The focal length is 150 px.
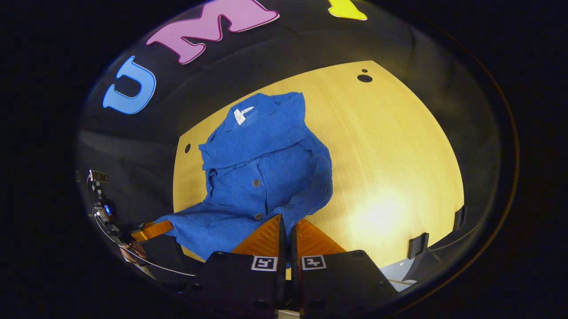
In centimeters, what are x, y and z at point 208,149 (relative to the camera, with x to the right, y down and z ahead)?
(-28.6, -5.6, 47.6)

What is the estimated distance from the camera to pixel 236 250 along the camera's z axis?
0.078 m

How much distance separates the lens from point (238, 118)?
1.701 ft

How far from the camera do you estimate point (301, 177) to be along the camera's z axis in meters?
0.342

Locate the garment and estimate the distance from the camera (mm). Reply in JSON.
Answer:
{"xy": [266, 173], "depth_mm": 383}

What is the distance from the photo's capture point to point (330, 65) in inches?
17.46

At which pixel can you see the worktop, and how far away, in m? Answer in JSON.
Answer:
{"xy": [390, 168], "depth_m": 0.271}

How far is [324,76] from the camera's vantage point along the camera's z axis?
43.9cm

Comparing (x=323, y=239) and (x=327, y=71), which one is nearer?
(x=323, y=239)

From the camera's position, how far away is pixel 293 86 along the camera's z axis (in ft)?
1.554

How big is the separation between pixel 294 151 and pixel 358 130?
0.186m

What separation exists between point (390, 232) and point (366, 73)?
597 millimetres

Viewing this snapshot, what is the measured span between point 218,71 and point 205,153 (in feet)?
1.185

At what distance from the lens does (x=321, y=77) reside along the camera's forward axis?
0.442 m

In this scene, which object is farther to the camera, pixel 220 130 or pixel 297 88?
pixel 220 130

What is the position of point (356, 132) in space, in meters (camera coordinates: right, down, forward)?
(0.188, -0.092, 0.332)

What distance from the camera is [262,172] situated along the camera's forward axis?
1.278 feet

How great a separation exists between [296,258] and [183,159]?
0.777 meters

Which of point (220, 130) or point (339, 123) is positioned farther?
point (220, 130)
